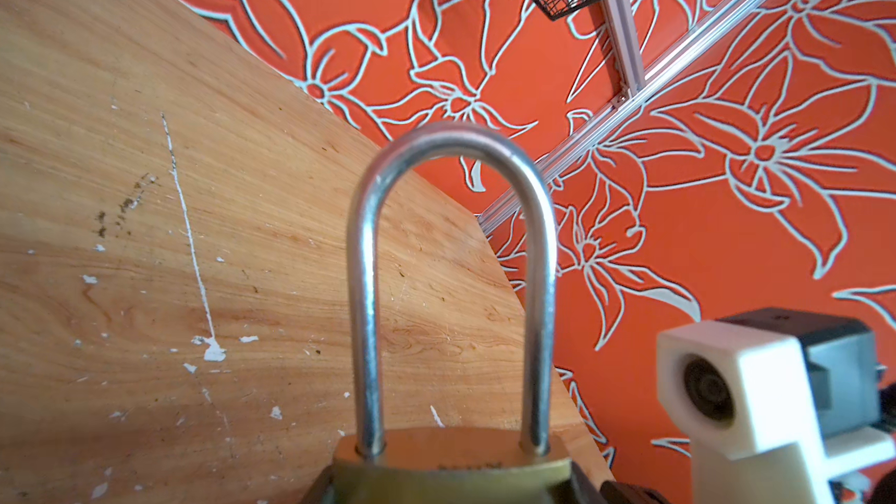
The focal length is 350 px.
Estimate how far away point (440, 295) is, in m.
0.425
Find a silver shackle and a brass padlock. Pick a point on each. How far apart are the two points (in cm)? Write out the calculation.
Silver shackle: at (433, 141), depth ~ 7.1 cm
Brass padlock: at (451, 499), depth ~ 7.7 cm
Offset across the image ~ 7.1 cm
Depth offset = 7.7 - 7.1 = 0.6 cm
Distance = sqrt(offset across the image**2 + depth offset**2) = sqrt(7.1**2 + 0.6**2) = 7.1 cm
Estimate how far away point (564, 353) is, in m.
0.692
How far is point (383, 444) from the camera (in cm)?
8.5
